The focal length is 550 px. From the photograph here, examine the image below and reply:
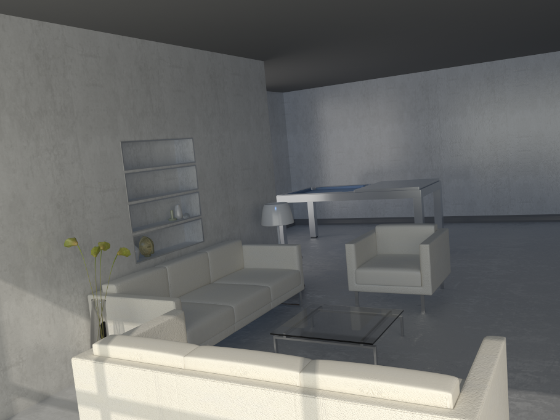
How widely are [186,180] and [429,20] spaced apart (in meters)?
2.64

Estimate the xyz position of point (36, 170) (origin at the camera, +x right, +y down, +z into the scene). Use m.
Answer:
(-1.61, -0.26, 3.58)

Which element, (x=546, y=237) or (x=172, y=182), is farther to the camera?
(x=546, y=237)

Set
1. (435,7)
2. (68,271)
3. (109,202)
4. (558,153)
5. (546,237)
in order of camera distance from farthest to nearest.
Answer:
1. (558,153)
2. (546,237)
3. (435,7)
4. (109,202)
5. (68,271)

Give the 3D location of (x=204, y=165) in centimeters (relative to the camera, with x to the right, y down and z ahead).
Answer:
(-73, -42, 522)

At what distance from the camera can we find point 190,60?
16.7 ft

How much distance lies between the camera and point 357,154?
31.8 ft

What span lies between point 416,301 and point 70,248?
3028mm

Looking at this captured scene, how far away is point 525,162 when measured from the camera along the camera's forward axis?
8443 millimetres

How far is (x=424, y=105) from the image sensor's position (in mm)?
9022

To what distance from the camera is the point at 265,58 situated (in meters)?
6.08

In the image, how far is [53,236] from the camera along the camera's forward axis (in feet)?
12.1

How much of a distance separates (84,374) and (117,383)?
218 millimetres

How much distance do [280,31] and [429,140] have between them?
4974 millimetres

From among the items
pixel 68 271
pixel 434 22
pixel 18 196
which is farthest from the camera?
pixel 434 22

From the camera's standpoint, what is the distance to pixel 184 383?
231 centimetres

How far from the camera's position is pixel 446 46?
6532 mm

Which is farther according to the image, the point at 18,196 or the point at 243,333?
the point at 243,333

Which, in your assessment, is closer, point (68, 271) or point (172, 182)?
point (68, 271)

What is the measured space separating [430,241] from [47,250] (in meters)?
3.05

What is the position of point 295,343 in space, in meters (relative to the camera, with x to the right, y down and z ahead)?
(0.12, 1.03, 4.21)

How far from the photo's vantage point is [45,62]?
367 cm

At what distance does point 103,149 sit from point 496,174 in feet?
21.5
